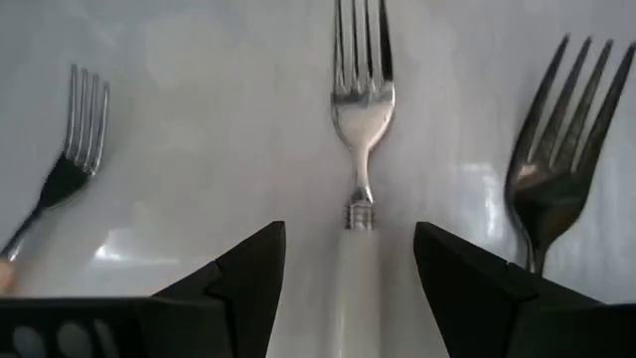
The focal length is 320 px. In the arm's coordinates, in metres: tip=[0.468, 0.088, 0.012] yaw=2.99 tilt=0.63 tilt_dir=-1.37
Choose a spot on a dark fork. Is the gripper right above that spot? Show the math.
Dark fork: at (552, 158)
Where the gripper would land: (354, 235)
Gap right in the picture ≈ 0.062 m
Gap up in the picture ≈ 0.023 m
Picture right, in the arm's axes = (cos(yaw), sin(yaw)) = (cos(2.99), sin(2.99)) = (-0.989, 0.151)
Picture up, in the arm's axes = (-sin(yaw), cos(yaw)) = (-0.151, -0.989)
Move = gap right × picture right + gap up × picture up = 0.062 × (-0.989, 0.151) + 0.023 × (-0.151, -0.989) = (-0.065, -0.013) m
Target = tip + move = (0.468, 0.088) + (-0.065, -0.013) = (0.403, 0.075) m
Length of the move = √((-0.065)² + (-0.013)²) = 0.066 m
Lined up (within 0.02 m)? 0.066 ≥ 0.02, so no
